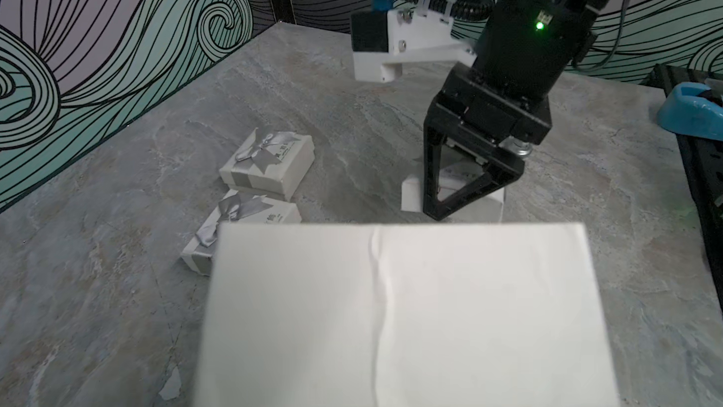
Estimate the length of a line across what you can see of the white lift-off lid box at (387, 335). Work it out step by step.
Real span ≈ 7.4 cm
Edge pixels: (202, 335), (606, 336)
Apparent span = √((606 - 202)² + (336 - 335)²) = 404 px
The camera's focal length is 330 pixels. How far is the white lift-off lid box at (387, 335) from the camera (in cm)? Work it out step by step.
Distance from the camera = focal length · real span / apparent span = 330 · 7.4 / 404 = 6.0 cm
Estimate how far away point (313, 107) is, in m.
0.49
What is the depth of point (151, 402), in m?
0.25
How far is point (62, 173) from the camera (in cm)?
41.3
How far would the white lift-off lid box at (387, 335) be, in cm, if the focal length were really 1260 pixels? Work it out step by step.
Distance from the camera = focal length · real span / apparent span = 1260 · 7.4 / 404 = 23.1 cm
